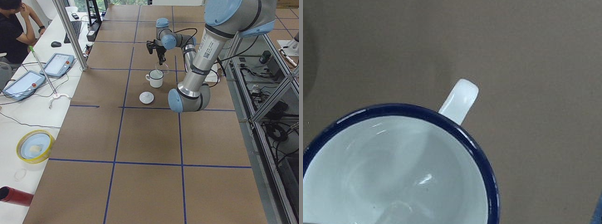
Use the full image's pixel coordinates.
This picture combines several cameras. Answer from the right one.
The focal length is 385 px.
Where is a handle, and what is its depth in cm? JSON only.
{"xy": [459, 96], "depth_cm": 23.5}
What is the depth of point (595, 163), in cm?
30.3
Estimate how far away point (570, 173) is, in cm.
30.3
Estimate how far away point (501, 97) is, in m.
0.298
